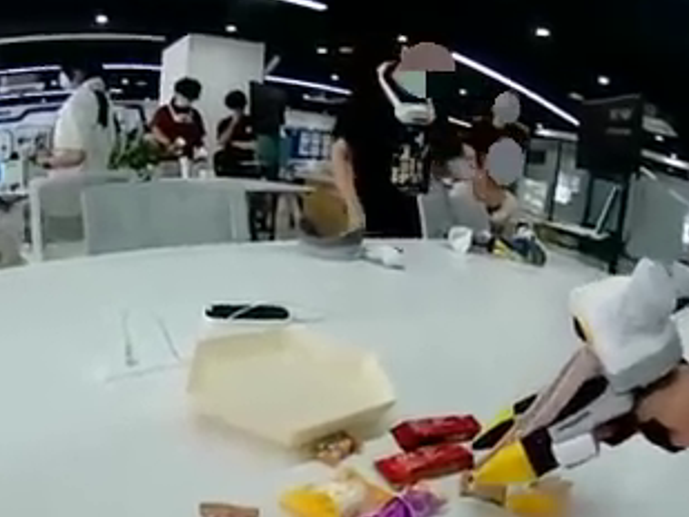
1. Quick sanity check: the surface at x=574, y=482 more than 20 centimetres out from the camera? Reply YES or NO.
YES.
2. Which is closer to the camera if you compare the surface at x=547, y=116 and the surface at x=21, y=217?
The surface at x=21, y=217.
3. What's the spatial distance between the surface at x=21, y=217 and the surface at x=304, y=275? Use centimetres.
209 centimetres.
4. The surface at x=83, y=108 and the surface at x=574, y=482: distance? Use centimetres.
253 centimetres.
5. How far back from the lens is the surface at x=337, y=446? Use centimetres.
38 centimetres.
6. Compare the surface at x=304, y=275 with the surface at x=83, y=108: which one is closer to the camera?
The surface at x=304, y=275.
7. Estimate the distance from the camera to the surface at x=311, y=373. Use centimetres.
51 centimetres.
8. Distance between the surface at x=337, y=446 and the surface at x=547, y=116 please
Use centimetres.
631 centimetres.
